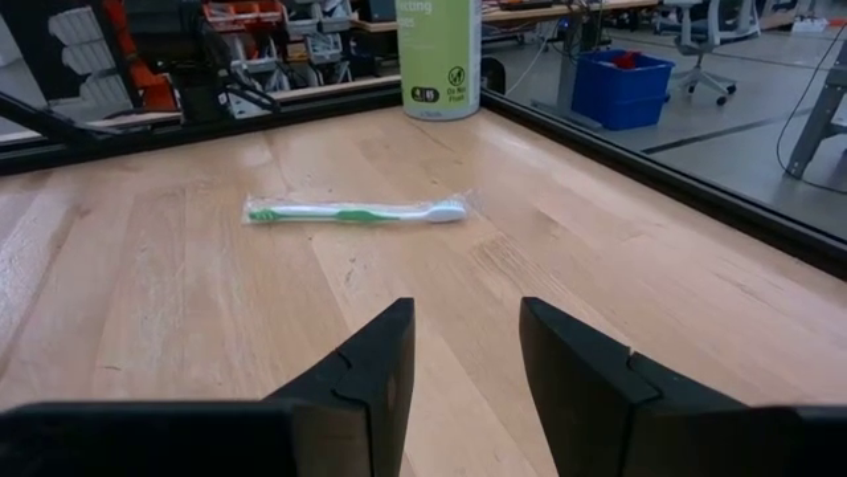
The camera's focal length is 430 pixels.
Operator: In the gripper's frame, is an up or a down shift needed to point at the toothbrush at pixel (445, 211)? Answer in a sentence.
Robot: In gripper coordinates, pointing straight at the toothbrush at pixel (445, 211) requires the gripper to move down.
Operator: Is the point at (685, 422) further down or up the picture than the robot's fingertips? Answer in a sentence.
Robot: The point at (685, 422) is further down in the picture.
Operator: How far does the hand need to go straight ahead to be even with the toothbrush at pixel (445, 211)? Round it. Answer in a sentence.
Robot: In the gripper's forward direction, the gap from the tips to the toothbrush at pixel (445, 211) measures 10 in.
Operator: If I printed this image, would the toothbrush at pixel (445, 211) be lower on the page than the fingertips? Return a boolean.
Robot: False.
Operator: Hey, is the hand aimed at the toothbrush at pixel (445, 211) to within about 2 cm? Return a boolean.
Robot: False
